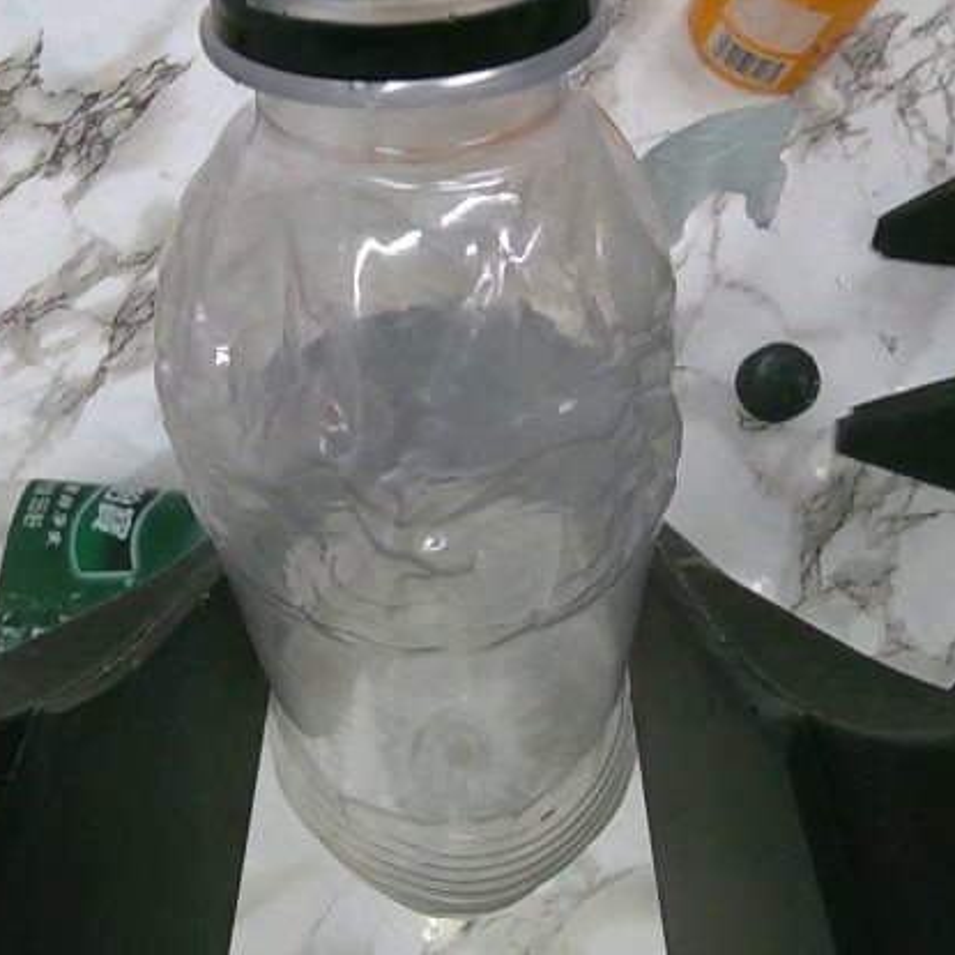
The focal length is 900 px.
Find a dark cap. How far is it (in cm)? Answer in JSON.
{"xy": [778, 380], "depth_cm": 34.1}
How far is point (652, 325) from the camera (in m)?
0.086
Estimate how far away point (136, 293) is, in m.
0.331
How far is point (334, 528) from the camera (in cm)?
8.1
